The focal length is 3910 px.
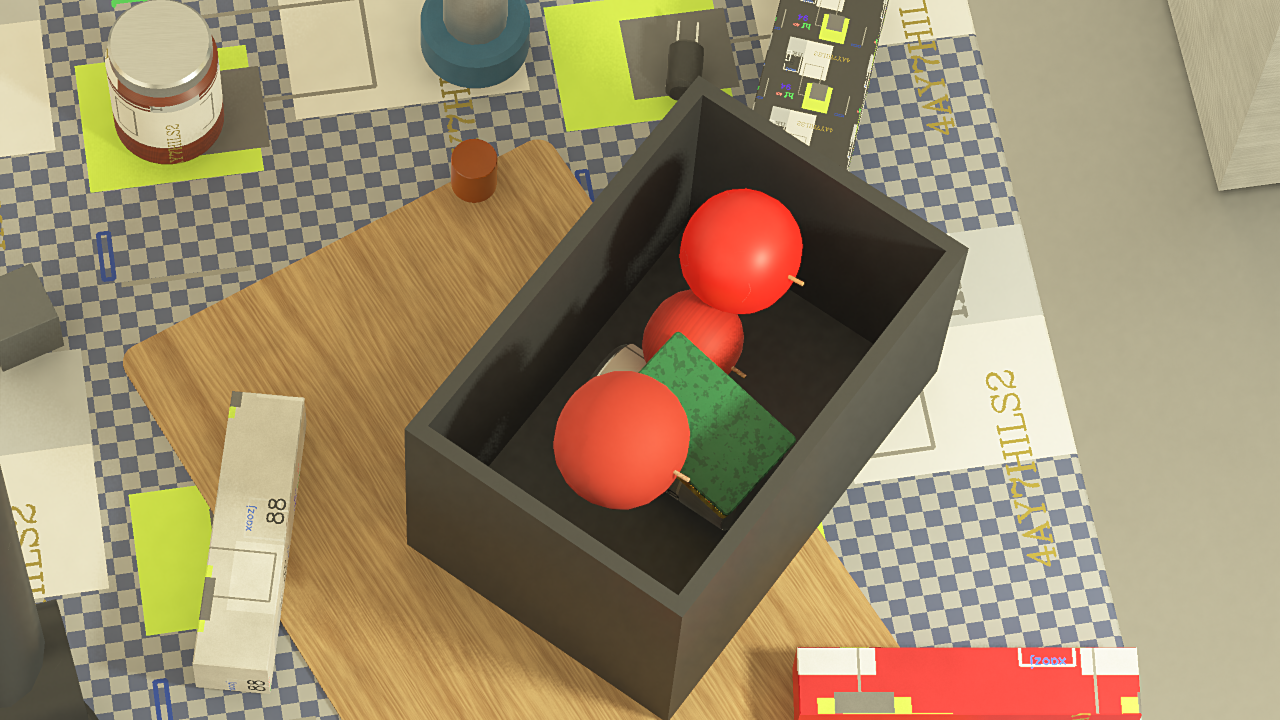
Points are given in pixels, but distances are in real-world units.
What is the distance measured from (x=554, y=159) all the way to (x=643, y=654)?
0.393 metres

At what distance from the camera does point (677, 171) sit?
2.451 metres

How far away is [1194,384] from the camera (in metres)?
3.407

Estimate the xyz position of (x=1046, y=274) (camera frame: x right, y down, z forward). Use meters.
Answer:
(0.359, -0.075, 3.448)

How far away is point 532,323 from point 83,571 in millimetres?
327

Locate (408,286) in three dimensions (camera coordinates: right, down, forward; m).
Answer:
(-0.149, -0.047, 2.521)

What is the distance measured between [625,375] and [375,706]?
0.275m

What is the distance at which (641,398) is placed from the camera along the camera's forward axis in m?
2.275

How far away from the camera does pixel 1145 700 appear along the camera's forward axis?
3.274m

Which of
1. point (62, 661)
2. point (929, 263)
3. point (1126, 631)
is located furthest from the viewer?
point (1126, 631)

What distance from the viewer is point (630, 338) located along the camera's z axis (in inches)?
98.77

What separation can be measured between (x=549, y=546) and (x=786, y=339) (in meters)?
0.295

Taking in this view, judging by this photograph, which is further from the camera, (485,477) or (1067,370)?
(1067,370)

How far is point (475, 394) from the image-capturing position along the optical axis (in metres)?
2.341

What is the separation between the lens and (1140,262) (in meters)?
3.458

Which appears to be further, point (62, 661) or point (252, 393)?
point (252, 393)

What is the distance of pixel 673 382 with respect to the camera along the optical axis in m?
2.350
